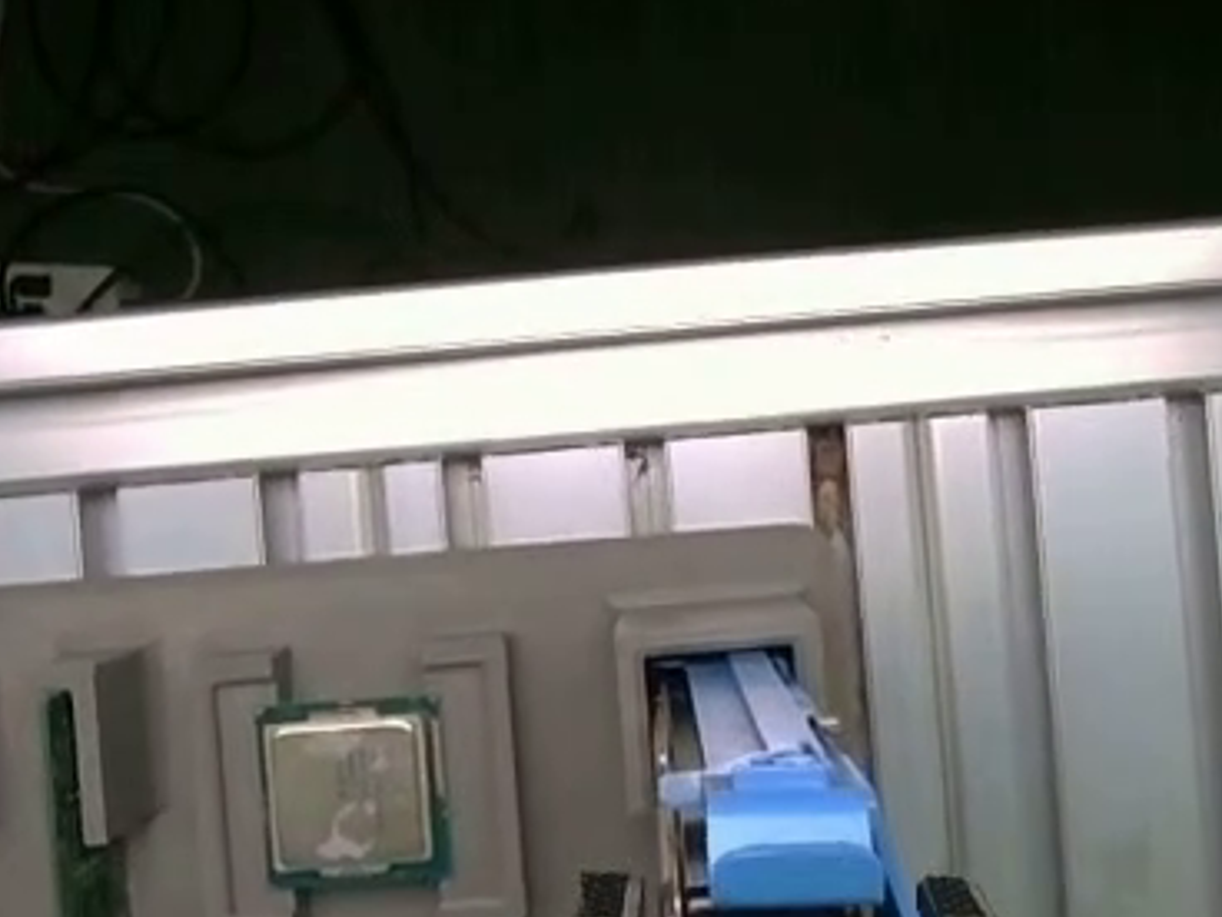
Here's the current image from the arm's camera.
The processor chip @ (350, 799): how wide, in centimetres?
Roughly 3.6 cm.
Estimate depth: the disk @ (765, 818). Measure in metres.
Roughly 0.141 m.
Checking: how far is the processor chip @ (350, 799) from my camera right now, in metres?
Roughly 0.264 m.
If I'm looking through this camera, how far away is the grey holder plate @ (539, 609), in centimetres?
Roughly 27.8 cm.
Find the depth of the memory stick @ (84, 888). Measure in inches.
Roughly 10.1 in.
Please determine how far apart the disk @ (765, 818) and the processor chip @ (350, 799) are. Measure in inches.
Roughly 5.9 in.
